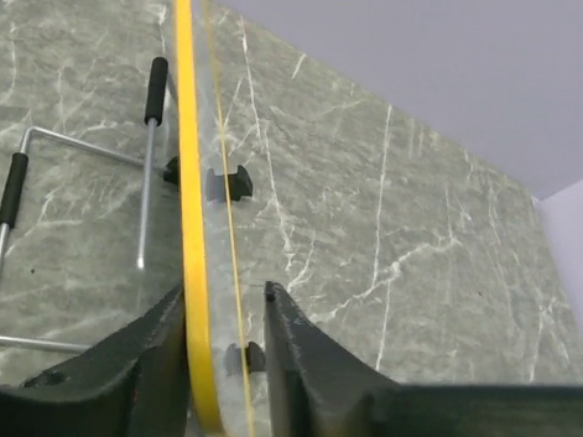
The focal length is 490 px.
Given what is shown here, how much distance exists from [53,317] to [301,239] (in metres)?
0.229

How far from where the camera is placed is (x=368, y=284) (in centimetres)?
47.3

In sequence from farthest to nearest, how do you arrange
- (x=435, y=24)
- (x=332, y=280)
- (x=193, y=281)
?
(x=435, y=24) > (x=332, y=280) > (x=193, y=281)

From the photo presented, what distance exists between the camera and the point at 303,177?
49.1 cm

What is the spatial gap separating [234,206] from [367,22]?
1.028ft

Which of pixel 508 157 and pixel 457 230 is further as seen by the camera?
pixel 508 157

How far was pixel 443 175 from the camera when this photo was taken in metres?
0.681

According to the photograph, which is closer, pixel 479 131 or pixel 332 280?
pixel 332 280

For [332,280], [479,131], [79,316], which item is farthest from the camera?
[479,131]

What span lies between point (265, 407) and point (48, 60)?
0.313 meters

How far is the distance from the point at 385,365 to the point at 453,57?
40.7 centimetres

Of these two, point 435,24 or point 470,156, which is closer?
point 435,24

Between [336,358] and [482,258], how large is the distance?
596 mm

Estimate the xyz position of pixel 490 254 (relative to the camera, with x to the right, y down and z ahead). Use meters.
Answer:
(0.259, 0.047, 0.654)

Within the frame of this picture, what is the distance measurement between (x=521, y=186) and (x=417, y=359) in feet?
1.606

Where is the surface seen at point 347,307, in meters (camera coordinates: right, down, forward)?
(0.049, 0.080, 0.440)

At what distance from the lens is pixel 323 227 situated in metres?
0.474

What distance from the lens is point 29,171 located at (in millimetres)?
314

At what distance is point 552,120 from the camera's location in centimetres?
72.9

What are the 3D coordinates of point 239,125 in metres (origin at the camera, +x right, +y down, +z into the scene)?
(-0.051, -0.089, 0.469)

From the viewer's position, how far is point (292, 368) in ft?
0.270

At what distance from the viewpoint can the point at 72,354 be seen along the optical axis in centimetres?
27.6

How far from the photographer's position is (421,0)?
568 mm
